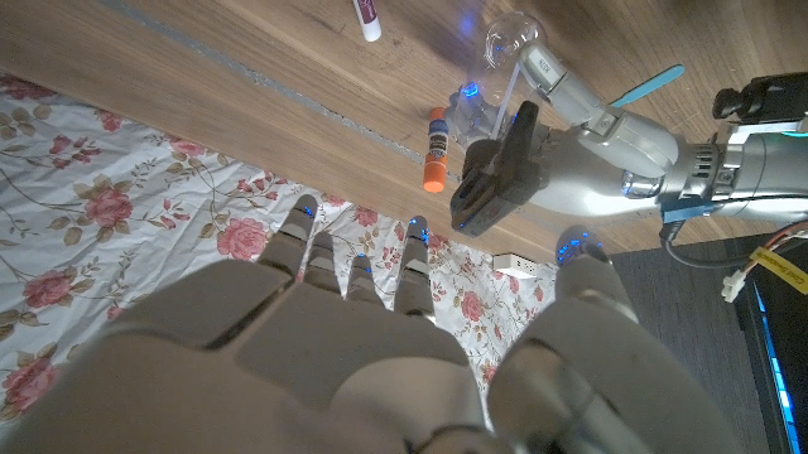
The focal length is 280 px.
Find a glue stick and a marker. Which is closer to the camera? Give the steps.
Glue stick: pixel (438, 128), depth ≈ 36.3 cm
Marker: pixel (371, 19), depth ≈ 26.0 cm
Comparison: 26.0 < 36.3
Closer: marker
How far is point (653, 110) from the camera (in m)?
0.34
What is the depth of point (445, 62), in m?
0.31
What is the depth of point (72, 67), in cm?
38.3
